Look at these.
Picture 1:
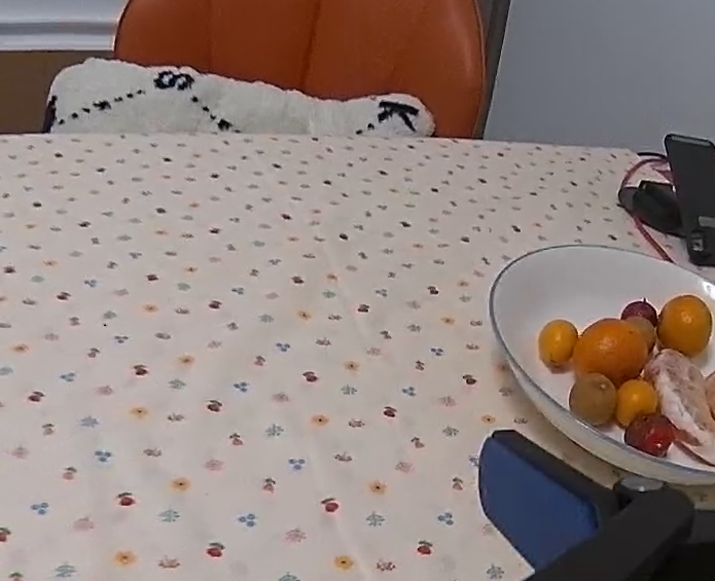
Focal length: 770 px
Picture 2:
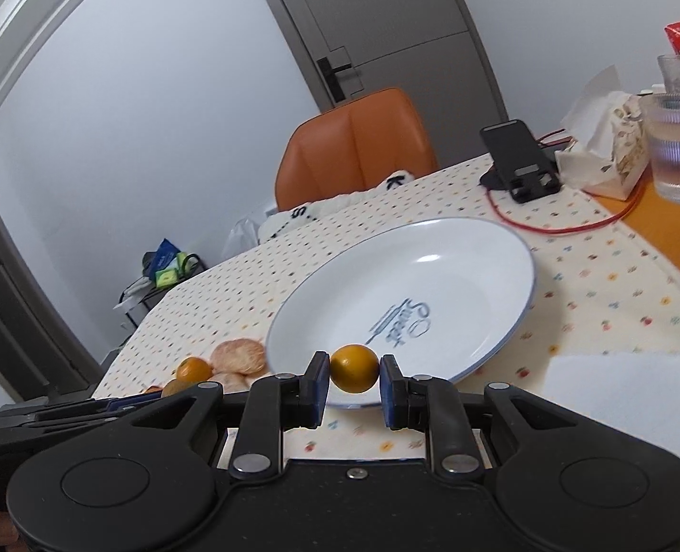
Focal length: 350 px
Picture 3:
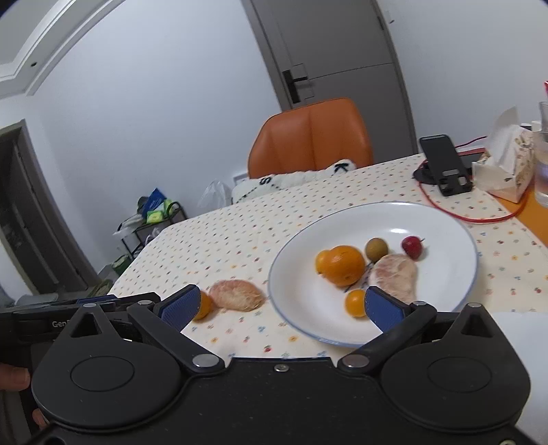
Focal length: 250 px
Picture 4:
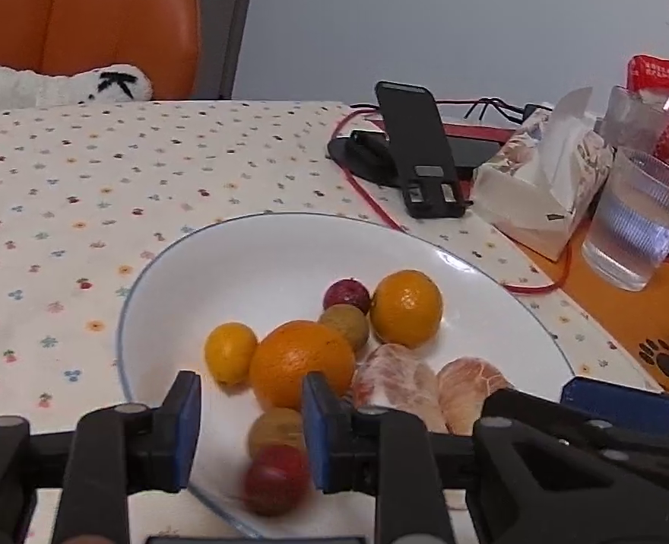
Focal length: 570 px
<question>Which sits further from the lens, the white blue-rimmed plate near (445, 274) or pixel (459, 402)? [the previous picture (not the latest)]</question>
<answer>the white blue-rimmed plate near (445, 274)</answer>
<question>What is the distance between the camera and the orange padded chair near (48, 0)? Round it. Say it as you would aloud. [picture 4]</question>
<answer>sixty-five centimetres</answer>
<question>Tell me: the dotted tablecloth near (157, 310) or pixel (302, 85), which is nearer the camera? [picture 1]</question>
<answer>the dotted tablecloth near (157, 310)</answer>
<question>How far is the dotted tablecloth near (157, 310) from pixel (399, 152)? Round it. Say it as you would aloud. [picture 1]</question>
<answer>thirty-two centimetres</answer>
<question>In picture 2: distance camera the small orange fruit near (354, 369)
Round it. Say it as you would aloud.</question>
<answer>fourteen centimetres</answer>
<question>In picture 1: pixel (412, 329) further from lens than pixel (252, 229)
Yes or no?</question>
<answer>no</answer>
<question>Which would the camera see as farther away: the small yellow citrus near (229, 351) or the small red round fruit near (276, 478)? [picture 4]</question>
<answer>the small yellow citrus</answer>
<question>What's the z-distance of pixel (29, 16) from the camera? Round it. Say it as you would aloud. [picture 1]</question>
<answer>one hundred sixty-three centimetres</answer>
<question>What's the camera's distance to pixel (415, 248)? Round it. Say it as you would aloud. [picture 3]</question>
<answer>twenty-four centimetres</answer>
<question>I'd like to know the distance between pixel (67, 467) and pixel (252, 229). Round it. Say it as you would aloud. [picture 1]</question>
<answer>twenty-four centimetres</answer>
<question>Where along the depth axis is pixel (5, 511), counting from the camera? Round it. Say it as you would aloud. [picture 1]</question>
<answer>twenty-nine centimetres</answer>
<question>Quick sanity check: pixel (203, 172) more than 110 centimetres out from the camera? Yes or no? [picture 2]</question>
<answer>yes</answer>
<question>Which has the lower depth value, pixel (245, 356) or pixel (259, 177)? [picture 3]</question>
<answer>pixel (245, 356)</answer>
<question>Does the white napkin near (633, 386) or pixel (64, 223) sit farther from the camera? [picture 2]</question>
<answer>pixel (64, 223)</answer>
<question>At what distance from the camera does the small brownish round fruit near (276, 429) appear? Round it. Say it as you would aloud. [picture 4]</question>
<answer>twenty centimetres</answer>
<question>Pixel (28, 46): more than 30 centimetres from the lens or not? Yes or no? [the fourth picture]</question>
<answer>yes</answer>
